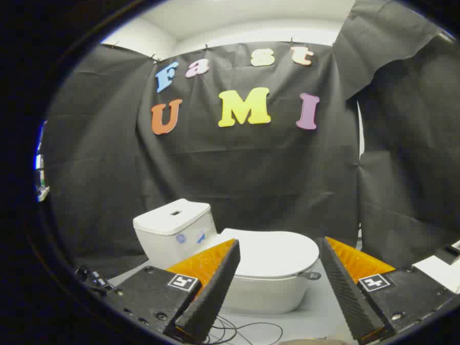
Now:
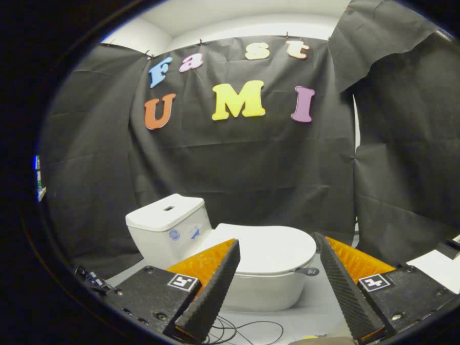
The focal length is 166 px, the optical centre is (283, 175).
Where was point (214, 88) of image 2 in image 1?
[220, 95]
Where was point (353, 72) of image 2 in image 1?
[357, 79]
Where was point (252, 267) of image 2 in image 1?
[255, 270]
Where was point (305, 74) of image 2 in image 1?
[310, 81]
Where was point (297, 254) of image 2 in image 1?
[300, 259]
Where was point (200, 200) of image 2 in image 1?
[207, 205]
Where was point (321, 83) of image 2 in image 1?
[325, 90]
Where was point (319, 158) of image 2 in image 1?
[323, 165]
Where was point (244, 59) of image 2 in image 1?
[250, 65]
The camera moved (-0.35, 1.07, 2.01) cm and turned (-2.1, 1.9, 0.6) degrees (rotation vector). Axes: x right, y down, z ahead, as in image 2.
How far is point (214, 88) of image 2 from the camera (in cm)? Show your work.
In image 1: (220, 95)
Lens distortion: too large to triangulate
Estimated depth ≈ 103.2 cm
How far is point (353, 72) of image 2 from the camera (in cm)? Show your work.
In image 1: (357, 79)
Lens distortion: too large to triangulate
Estimated depth ≈ 85.7 cm
